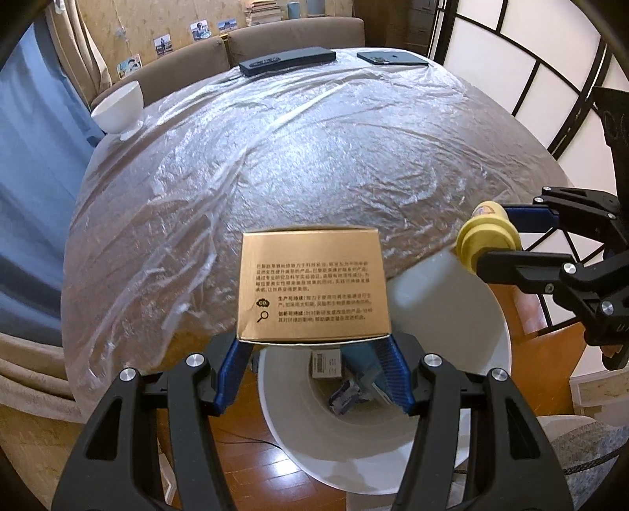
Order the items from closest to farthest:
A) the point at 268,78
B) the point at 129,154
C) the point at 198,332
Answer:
the point at 198,332 < the point at 129,154 < the point at 268,78

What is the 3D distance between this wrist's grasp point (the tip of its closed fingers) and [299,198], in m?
0.091

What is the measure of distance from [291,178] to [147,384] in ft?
0.556

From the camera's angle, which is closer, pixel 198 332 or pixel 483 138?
pixel 198 332

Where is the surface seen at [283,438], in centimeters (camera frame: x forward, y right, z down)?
(17.1, -2.5, 16.2)

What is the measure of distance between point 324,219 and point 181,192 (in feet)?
0.419

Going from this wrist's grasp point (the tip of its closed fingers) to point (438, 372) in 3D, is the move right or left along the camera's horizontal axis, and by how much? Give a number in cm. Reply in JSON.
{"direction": "right", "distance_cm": 4.2}

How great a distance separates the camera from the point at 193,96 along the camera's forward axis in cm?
27.9

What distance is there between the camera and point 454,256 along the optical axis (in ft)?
0.508

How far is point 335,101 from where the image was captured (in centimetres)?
24.1

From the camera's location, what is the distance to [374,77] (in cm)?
27.8

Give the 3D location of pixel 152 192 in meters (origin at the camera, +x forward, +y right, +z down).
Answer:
(0.189, -0.152, -0.061)

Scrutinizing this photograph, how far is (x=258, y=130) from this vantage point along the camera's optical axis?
21.9 cm

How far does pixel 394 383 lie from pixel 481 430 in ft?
0.128

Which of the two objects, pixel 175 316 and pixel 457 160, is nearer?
pixel 175 316

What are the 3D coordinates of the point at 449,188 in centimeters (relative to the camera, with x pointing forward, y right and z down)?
(17.9, 11.9, -5.8)

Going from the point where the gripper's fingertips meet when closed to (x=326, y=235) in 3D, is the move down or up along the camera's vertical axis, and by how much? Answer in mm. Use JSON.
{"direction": "up", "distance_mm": 43}

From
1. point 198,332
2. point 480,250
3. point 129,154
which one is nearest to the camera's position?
point 480,250

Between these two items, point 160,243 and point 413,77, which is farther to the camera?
point 413,77

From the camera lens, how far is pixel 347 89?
10.07 inches

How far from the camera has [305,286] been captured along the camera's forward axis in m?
0.083

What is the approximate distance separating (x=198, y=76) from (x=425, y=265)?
161.8 cm

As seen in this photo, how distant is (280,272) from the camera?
8.8 cm

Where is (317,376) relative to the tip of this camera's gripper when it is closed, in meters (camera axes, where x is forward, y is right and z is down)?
(0.222, 0.009, 0.156)

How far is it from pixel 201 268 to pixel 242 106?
212mm

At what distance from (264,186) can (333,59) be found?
1.033 feet

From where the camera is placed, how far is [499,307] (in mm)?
213
